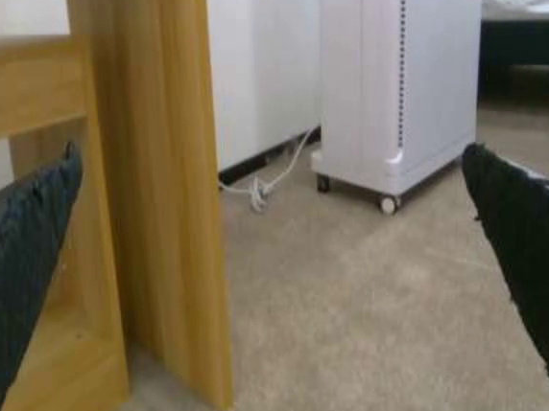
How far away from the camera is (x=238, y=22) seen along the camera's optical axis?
5.205 ft

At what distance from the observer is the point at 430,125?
1394mm

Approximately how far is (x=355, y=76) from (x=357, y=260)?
40.9cm

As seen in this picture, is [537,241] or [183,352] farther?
[183,352]

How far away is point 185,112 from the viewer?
65.9cm

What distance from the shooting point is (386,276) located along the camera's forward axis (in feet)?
3.60

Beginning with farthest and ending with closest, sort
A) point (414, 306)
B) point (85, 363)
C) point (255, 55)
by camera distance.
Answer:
point (255, 55) > point (414, 306) > point (85, 363)

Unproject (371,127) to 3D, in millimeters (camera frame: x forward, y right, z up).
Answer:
(1324, 271, 168)

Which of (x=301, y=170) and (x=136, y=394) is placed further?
(x=301, y=170)

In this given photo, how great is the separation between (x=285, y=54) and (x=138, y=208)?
3.695 feet

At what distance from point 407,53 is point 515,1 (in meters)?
1.20

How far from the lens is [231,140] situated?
1643 millimetres

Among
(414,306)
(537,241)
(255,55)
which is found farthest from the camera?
(255,55)

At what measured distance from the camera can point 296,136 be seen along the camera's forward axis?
1918 millimetres

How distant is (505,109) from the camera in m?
2.29

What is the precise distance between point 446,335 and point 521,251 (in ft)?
2.85

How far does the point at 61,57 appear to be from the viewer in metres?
0.63

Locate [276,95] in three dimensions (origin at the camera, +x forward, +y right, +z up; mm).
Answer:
(1788, 6, 326)

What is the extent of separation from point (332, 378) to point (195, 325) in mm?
253

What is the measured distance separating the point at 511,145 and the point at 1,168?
1729 mm

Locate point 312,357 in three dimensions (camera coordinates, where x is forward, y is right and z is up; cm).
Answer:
(87.7, 6.7, -20.8)

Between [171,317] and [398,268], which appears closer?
[171,317]

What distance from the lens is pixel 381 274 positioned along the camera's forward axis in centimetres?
109.9
